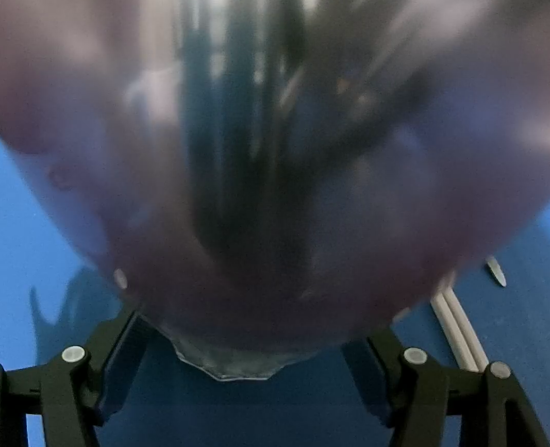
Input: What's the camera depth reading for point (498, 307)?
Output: The camera is 14.7 cm from point (498, 307).
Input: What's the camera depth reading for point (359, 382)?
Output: The camera is 8.3 cm from point (359, 382).
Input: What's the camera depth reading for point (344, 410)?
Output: The camera is 10.8 cm from point (344, 410).
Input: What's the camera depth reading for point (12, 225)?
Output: The camera is 12.7 cm from point (12, 225).
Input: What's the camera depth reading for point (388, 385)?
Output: The camera is 6.9 cm from point (388, 385).
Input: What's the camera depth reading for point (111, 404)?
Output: The camera is 6.1 cm from point (111, 404).
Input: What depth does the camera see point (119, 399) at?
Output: I'd say 6.8 cm.
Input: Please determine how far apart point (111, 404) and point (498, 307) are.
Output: I'd say 19.2 cm.
